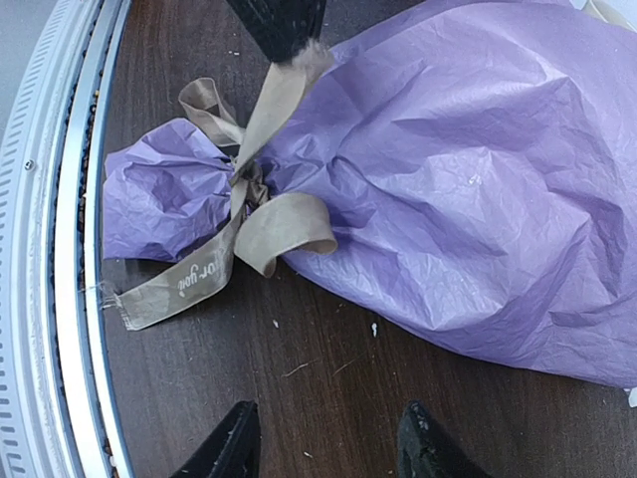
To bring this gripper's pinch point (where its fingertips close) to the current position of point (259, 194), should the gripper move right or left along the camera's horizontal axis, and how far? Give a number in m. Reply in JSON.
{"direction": "left", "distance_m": 0.036}

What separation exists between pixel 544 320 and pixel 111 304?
278 millimetres

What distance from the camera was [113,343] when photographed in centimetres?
19.1

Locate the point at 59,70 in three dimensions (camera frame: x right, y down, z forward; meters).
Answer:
(-0.285, -0.180, 0.255)

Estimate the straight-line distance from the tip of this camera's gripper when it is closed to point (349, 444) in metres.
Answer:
0.125

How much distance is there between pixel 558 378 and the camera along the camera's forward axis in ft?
0.706

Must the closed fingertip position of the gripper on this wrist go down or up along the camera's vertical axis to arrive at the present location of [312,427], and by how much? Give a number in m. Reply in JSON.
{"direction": "down", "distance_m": 0.066}

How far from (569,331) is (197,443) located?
0.243 m

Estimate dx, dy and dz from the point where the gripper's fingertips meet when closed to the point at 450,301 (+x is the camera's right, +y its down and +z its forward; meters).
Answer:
(0.060, -0.023, 0.061)

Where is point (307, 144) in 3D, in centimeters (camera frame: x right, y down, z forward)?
(-0.9, -5.0, 17.8)

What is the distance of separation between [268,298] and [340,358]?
6.1cm

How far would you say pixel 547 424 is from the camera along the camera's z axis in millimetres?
202

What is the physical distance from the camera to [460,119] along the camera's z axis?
13.0 cm

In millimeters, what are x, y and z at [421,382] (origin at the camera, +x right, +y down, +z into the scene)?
(66, 98, 207)

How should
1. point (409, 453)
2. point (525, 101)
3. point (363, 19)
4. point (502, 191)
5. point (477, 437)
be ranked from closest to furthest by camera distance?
point (409, 453), point (525, 101), point (502, 191), point (477, 437), point (363, 19)

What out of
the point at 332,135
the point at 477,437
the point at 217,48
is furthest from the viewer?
the point at 217,48

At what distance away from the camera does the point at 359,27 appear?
311 mm

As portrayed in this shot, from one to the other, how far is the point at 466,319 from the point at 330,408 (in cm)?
10.5

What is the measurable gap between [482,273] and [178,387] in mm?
190

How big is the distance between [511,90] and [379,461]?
0.732ft

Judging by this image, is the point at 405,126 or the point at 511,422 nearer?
the point at 405,126

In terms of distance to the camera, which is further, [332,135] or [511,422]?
[511,422]

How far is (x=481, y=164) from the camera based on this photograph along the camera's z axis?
0.137 m

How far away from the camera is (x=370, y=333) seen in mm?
214

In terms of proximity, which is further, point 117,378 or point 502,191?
point 117,378

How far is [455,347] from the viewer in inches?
6.58

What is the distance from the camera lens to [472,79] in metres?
0.125
